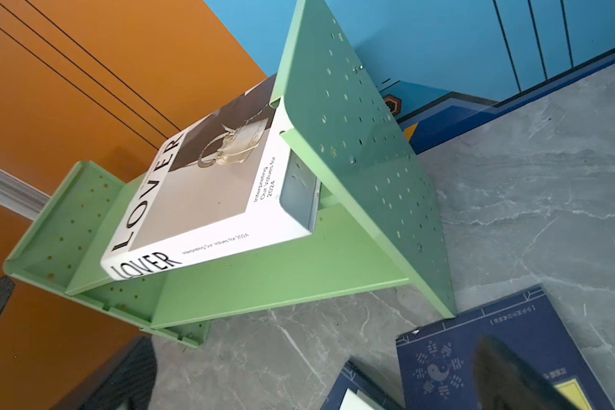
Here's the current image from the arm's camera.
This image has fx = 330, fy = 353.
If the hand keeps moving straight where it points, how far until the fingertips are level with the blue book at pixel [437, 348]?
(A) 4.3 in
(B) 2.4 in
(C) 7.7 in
(C)
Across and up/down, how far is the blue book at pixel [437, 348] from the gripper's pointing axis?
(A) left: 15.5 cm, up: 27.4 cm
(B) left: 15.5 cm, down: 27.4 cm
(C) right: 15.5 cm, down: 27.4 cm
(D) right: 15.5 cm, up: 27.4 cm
(C)
